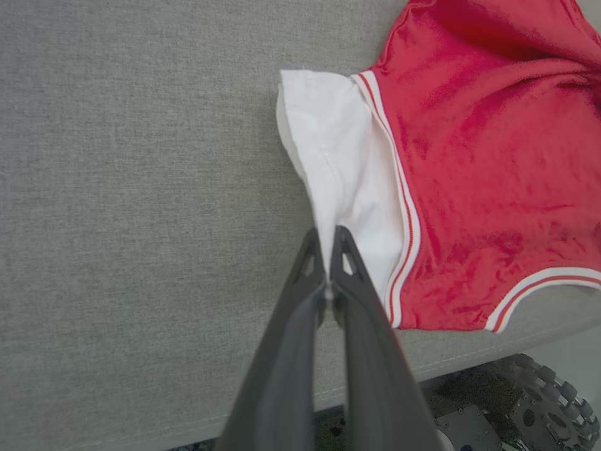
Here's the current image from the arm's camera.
What distance is the spot at pixel (539, 166) from the camera at? Answer in a sentence. The spot at pixel (539, 166) lies at roughly 23.6 cm from the camera.
What distance is the spot at pixel (474, 42) from the camera at? Answer in a sentence. The spot at pixel (474, 42) lies at roughly 22.8 cm from the camera.
What distance is the spot at pixel (457, 98) from the camera at? Answer in a sentence. The spot at pixel (457, 98) lies at roughly 21.3 cm from the camera.
What distance is the spot at pixel (543, 279) from the camera at? Answer in a sentence. The spot at pixel (543, 279) lies at roughly 22.6 cm from the camera.
What distance is the spot at pixel (125, 337) from the camera at? Answer in a sentence. The spot at pixel (125, 337) lies at roughly 15.9 cm from the camera.
What distance is the spot at pixel (479, 380) from the camera at? Answer in a sentence. The spot at pixel (479, 380) lies at roughly 50.0 cm from the camera.
Give the depth of the spot at pixel (210, 245) relative to the camera. Answer in a sentence. From where the picture was taken, the spot at pixel (210, 245) is about 17.0 cm away.
